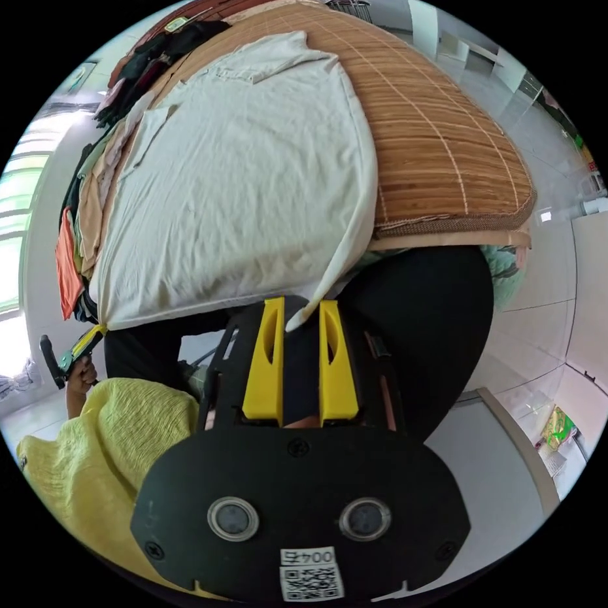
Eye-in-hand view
> The surface at column 445, row 193 is it farther from camera than the surface at column 180, row 387? Return a boolean.
false
> Find the depth of the surface at column 181, row 238. Roughly is fine.
7 in
> Out of the surface at column 242, row 452 and the surface at column 453, row 225, which is closer in?
the surface at column 242, row 452
> Camera-wise, the surface at column 401, row 163 or the surface at column 181, row 370, which is closer?
the surface at column 401, row 163
> Estimate, in the real 3D scene, the distance from the surface at column 453, row 225 to the surface at column 181, row 238. Roughly is fine.
10 in
